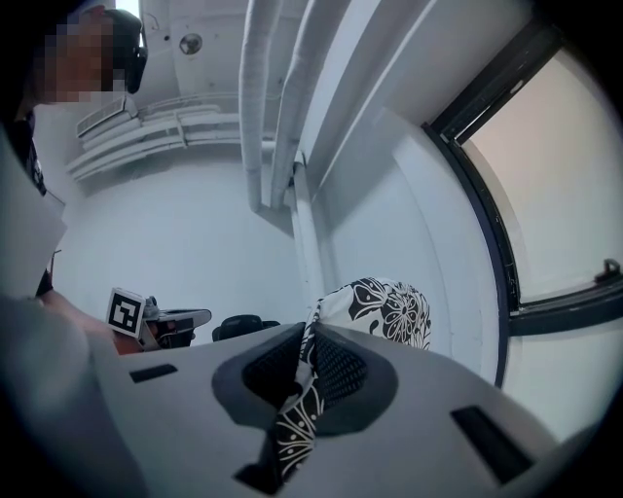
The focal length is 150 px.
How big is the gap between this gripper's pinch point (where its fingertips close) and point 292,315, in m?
1.08

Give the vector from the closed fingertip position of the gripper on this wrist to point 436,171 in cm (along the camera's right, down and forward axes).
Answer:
(34.6, -27.3, 20.4)

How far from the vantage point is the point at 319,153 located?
2.754 ft

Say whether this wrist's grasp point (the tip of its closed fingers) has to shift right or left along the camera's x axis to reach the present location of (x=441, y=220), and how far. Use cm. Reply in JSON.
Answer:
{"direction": "right", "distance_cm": 35.0}

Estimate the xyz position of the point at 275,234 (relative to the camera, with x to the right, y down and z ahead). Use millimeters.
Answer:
(-324, -136, 1226)

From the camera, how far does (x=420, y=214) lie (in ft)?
1.26

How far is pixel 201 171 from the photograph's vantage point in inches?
46.06

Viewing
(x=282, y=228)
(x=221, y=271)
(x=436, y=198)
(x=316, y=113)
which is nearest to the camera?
(x=436, y=198)

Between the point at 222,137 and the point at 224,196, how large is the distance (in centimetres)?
58.2

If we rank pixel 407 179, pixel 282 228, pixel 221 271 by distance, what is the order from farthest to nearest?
pixel 282 228, pixel 221 271, pixel 407 179

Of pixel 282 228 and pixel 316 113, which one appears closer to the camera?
pixel 316 113

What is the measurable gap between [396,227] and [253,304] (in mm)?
1042

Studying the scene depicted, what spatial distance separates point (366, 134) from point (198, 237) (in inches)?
52.69

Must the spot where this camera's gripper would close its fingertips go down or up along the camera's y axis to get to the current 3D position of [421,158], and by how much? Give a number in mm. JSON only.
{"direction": "up", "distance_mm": 330}

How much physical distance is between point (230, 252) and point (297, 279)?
22.83 inches

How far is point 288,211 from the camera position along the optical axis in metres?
1.32

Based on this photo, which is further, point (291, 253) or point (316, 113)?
point (291, 253)

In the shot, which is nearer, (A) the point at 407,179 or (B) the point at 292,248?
(A) the point at 407,179

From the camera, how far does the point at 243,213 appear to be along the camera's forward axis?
119.6 cm

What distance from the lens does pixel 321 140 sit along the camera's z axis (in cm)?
75.4

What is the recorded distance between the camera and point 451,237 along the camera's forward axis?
11.84 inches

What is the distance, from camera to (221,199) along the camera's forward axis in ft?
3.82

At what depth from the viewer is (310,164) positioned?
3.037 ft

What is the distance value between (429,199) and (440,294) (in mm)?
270

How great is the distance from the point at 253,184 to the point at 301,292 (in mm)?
891

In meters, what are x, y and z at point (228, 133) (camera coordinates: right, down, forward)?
(-0.799, -1.093, 1.045)

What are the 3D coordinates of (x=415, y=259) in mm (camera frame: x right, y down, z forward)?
(319, 26, 414)
